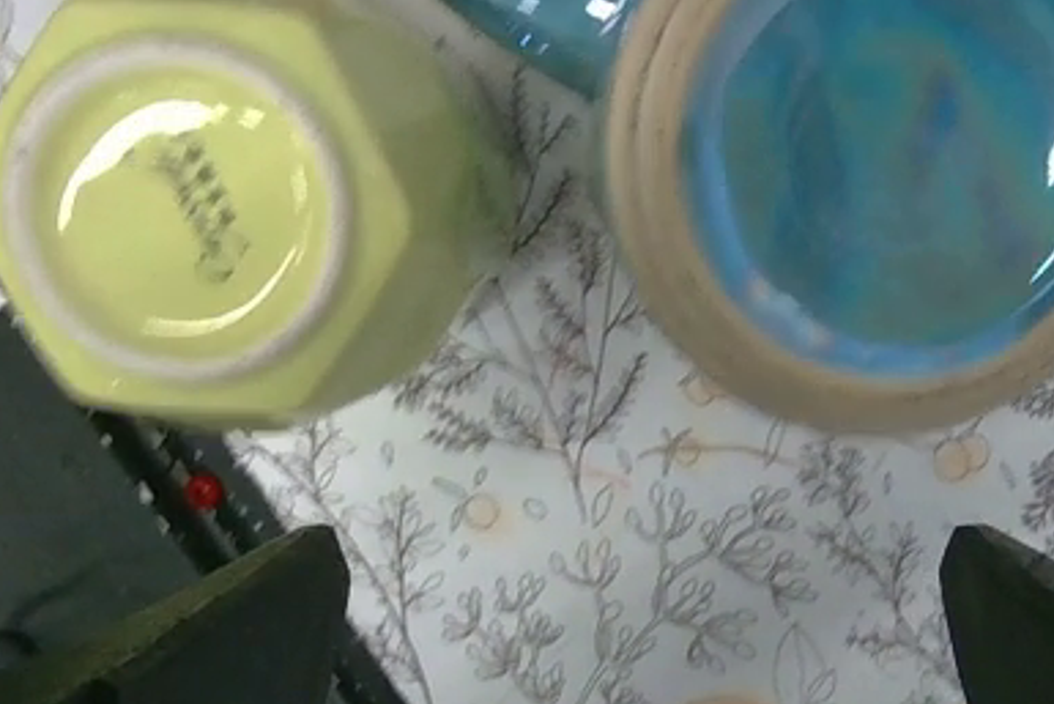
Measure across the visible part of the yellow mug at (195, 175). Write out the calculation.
True span ≈ 7.0 cm
Edge pixels: (36, 46), (421, 358)
Span in the image = sqrt((421 - 36)^2 + (358 - 46)^2) = 496 px
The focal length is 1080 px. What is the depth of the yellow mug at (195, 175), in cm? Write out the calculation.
Distance from the camera = focal length * true span / span in the image = 1080 * 7.0 / 496 = 15.2 cm
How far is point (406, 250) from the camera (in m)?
0.157
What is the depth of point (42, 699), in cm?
8.6
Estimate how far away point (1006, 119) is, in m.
0.149
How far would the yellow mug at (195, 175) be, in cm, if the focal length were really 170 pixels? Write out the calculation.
Distance from the camera = focal length * true span / span in the image = 170 * 7.0 / 496 = 2.4 cm
